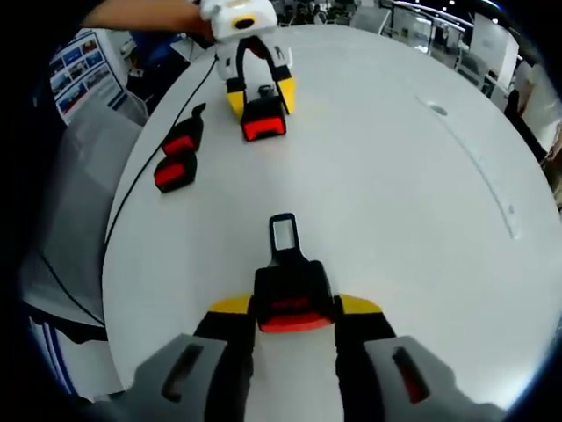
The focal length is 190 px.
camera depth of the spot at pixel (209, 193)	185 millimeters
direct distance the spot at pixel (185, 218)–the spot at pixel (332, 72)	377 millimeters
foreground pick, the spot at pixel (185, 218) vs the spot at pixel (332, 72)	the spot at pixel (185, 218)
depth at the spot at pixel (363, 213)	154 millimeters
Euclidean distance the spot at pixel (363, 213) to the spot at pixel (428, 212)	71 millimeters
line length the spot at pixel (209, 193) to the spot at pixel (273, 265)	111 millimeters
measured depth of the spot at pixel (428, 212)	144 millimeters
